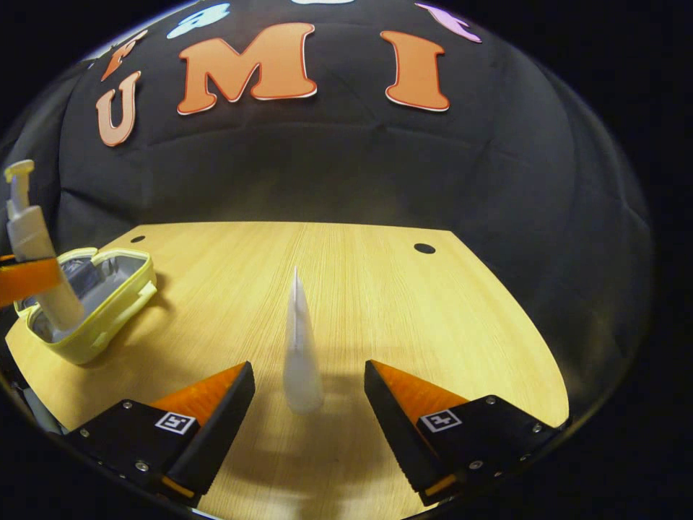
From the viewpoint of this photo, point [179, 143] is seventeen inches away.
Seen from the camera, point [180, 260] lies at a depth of seventeen inches.
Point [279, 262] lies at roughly eighteen inches from the camera.
